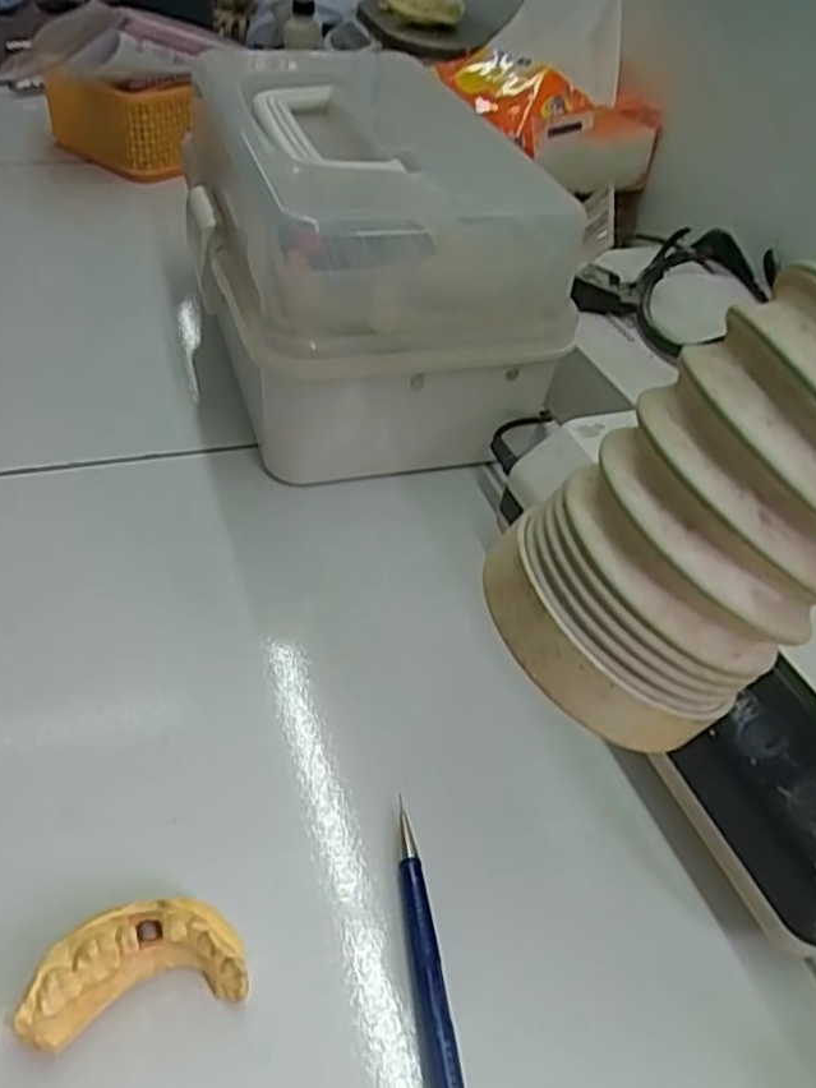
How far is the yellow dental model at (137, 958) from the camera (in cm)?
21.6
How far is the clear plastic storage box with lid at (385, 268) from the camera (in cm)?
44.4
